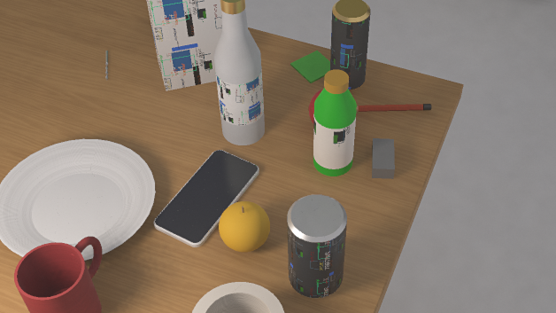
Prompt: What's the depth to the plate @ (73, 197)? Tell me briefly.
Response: Depth: 102.5 cm.

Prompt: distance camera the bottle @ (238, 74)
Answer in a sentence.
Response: The bottle @ (238, 74) sits about 98.5 cm away.

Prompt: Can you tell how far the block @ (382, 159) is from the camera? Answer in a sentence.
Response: I'd say 103.5 cm.

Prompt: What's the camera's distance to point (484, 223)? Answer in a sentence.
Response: The depth is 189.1 cm.

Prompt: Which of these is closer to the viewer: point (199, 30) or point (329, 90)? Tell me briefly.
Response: Looks like point (329, 90).

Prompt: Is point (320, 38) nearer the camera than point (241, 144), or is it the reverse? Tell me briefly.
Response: Point (241, 144).

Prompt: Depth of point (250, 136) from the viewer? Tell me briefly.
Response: Roughly 107.4 cm from the viewpoint.

